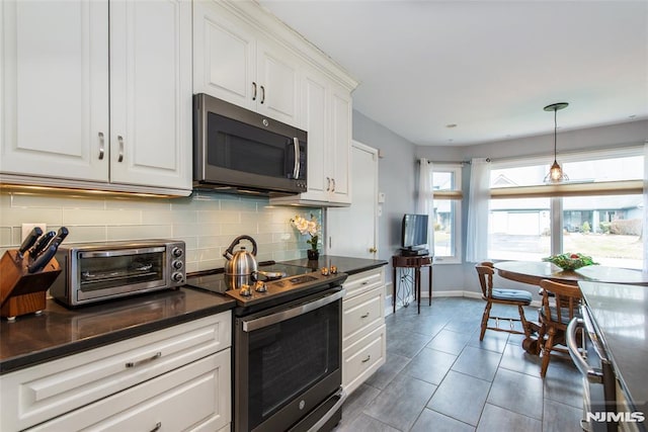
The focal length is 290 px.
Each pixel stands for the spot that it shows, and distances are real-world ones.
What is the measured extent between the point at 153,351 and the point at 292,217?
1.62 meters

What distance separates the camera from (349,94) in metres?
2.69

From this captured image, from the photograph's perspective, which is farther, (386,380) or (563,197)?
(563,197)

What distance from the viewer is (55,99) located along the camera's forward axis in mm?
1096

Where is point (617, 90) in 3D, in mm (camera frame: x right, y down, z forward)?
(2923, -1252, 2934)

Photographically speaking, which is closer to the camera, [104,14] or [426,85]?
[104,14]

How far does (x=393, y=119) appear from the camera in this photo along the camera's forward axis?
12.9ft

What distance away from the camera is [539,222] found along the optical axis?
4.67 metres

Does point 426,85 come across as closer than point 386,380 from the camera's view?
No

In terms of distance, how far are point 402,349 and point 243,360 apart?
2.17 m

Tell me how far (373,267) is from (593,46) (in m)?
2.32

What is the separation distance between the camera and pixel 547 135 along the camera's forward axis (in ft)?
14.9

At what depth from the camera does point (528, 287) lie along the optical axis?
15.3ft

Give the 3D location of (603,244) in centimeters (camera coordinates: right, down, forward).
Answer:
(397, 40, 417)

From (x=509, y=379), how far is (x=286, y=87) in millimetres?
2924

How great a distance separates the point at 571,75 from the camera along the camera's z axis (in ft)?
8.62

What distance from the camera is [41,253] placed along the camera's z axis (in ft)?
3.50

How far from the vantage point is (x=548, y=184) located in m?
4.50

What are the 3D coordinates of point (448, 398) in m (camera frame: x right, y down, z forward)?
(0.93, 1.37, 2.21)

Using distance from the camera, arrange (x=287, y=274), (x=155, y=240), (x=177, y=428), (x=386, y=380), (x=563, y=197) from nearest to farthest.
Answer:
(x=177, y=428)
(x=155, y=240)
(x=287, y=274)
(x=386, y=380)
(x=563, y=197)

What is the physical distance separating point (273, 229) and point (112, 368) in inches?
59.4

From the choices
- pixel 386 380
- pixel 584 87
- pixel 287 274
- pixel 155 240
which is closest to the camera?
pixel 155 240

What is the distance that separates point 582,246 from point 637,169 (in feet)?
3.95
